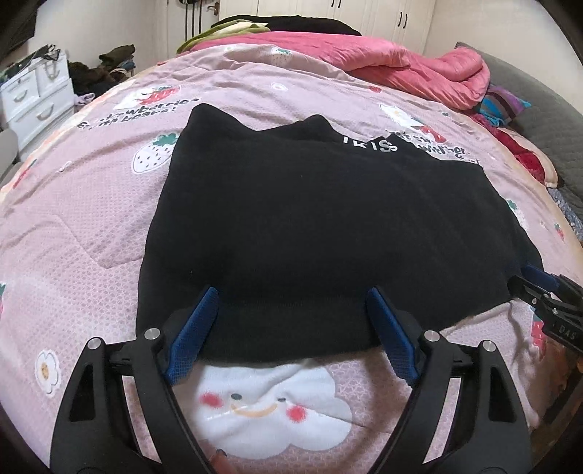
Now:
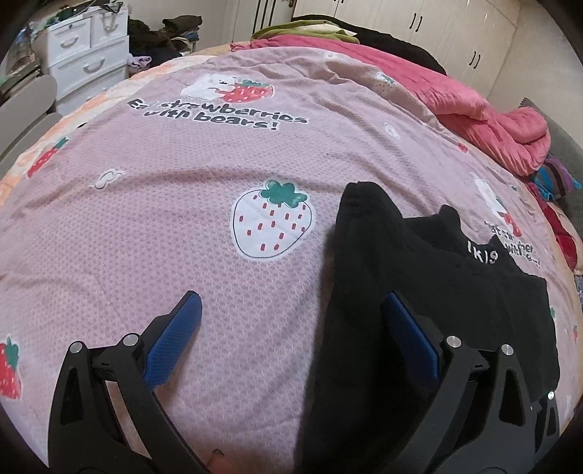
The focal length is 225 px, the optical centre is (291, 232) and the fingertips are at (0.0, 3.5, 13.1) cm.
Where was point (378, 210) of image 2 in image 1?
[208, 120]
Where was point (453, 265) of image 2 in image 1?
[314, 147]
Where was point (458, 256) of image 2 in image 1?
[322, 143]
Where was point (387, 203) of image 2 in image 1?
[222, 115]
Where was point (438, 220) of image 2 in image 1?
[298, 124]
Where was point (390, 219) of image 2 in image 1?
[224, 125]
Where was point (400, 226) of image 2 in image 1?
[238, 128]
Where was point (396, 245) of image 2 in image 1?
[232, 138]
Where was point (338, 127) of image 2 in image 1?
[224, 96]
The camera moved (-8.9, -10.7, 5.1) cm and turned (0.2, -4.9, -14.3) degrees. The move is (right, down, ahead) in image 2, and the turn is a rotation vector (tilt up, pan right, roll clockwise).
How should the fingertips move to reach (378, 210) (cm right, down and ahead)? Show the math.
In image 1: (208, 120)
Lens distortion: too large to triangulate
Estimated depth ≈ 15.8 cm
Right of the camera ≈ 6.4 cm
Down from the camera ≈ -1.7 cm
Offset = (right, down, depth) - fingertips = (6.4, -1.7, 15.8) - (0.0, 3.5, 13.1) = (6.4, -5.2, 2.7) cm
Between the fingers? no
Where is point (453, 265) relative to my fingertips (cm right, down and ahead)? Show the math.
In image 1: (314, 147)
Lens distortion: too large to triangulate
Estimated depth ≈ 16.2 cm
Right of the camera ≈ 14.6 cm
Down from the camera ≈ 3.0 cm
Offset = (right, down, depth) - fingertips = (14.6, 3.0, 16.2) - (0.0, 3.5, 13.1) = (14.6, -0.5, 3.1) cm
Between the fingers? no
